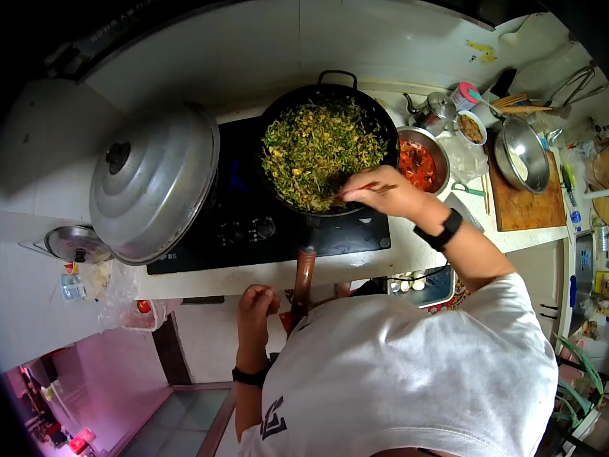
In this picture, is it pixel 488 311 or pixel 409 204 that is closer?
pixel 488 311

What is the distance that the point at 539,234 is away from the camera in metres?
0.590

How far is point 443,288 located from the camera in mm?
688

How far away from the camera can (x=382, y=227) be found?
2.011ft

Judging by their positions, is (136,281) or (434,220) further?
(136,281)

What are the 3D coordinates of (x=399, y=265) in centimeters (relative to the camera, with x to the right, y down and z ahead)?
(26.4, 10.3, 60.8)

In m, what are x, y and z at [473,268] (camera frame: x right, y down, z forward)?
(0.261, 0.059, 0.292)

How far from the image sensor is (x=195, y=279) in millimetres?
625

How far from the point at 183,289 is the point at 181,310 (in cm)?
106.7

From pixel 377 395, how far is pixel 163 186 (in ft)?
1.369

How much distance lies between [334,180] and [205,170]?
271 mm

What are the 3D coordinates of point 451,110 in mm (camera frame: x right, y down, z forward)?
(386, -335, 488)

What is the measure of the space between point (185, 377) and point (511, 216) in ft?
6.933

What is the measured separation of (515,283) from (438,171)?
448 millimetres

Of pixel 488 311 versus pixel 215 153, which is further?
pixel 215 153

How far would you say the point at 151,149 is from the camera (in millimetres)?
347

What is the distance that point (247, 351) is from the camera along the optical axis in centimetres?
37.1

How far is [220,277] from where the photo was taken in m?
0.621

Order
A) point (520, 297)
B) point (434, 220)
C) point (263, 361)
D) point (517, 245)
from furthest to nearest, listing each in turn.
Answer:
1. point (517, 245)
2. point (263, 361)
3. point (434, 220)
4. point (520, 297)

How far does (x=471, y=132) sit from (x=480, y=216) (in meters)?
0.287

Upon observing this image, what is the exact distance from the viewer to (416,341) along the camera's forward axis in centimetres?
19.7

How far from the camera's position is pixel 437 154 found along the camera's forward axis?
587mm

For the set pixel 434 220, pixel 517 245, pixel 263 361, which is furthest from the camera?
pixel 517 245
